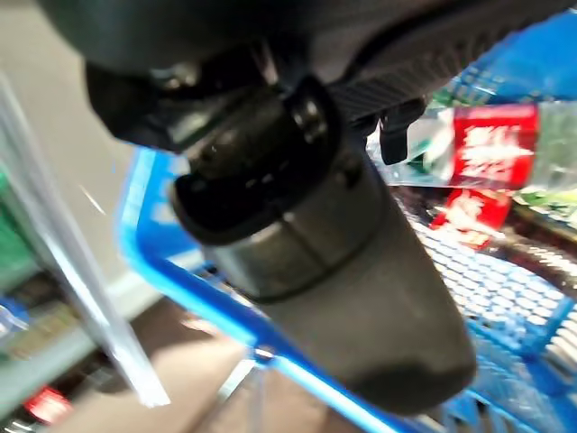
[request] Range to the point at x=81, y=133 in centimetres? Tell me briefly.
[reply] Around 67 centimeters.
